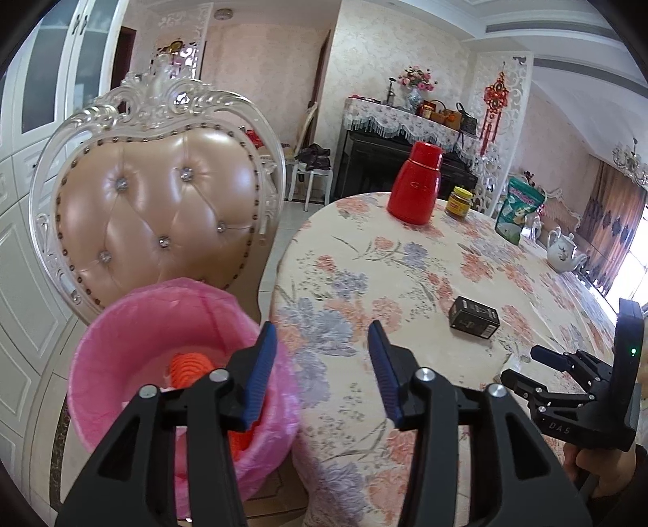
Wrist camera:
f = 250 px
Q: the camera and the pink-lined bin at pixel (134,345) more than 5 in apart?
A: yep
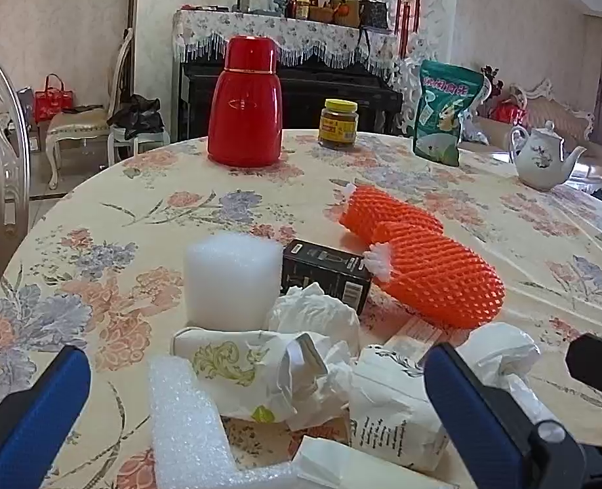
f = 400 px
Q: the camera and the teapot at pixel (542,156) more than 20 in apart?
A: yep
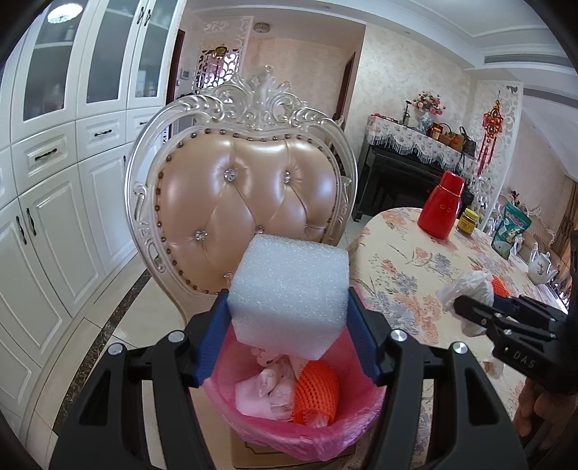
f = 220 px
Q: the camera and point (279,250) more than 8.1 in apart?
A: nope
